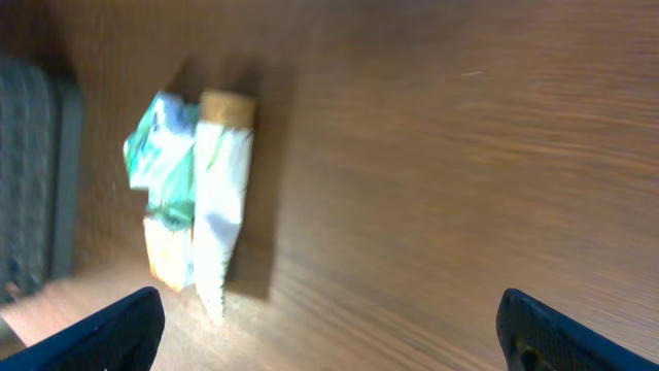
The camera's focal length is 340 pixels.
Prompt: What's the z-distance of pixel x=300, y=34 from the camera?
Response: 11.3 in.

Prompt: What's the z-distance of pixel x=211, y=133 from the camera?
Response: 11.1 in.

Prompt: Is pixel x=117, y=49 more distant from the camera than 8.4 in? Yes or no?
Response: Yes.

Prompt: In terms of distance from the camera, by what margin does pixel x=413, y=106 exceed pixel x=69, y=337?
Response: 6.9 in.

